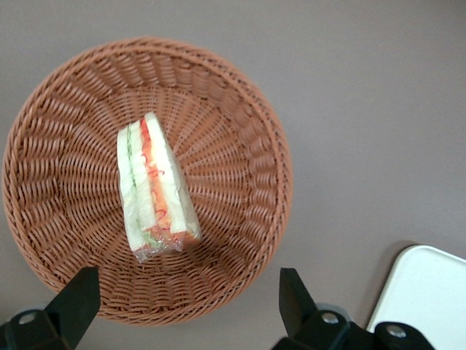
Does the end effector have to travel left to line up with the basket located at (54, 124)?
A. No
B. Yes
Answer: B
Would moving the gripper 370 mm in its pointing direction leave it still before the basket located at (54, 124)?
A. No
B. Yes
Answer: A
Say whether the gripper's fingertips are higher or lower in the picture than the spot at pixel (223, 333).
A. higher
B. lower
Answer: A
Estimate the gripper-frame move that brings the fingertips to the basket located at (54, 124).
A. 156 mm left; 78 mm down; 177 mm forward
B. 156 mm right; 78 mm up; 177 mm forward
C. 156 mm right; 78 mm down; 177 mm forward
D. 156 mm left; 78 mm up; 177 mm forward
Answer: D
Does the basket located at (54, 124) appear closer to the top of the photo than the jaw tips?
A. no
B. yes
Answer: B
